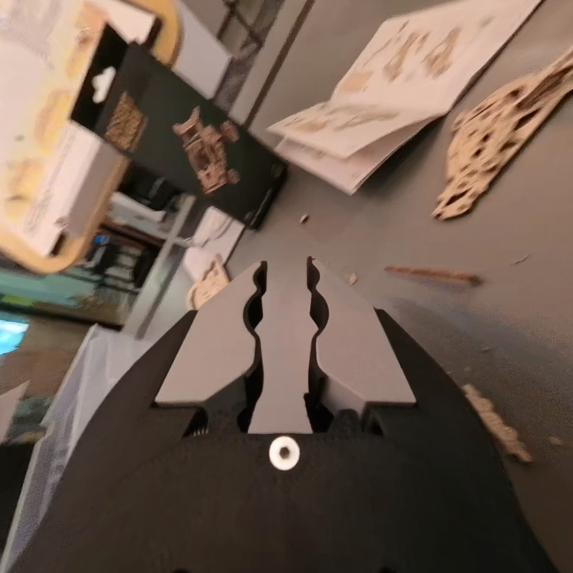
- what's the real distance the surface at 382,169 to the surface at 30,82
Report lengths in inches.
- approx 15.8 in
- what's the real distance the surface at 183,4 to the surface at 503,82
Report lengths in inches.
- approx 202.5 in
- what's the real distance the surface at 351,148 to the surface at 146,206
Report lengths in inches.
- approx 82.8 in
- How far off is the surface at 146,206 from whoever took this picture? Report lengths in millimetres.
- It's 1867 mm away.
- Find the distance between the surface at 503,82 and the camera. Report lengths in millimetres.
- That's 156 mm.
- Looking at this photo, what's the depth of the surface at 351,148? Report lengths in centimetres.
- I'd estimate 17.2 cm.
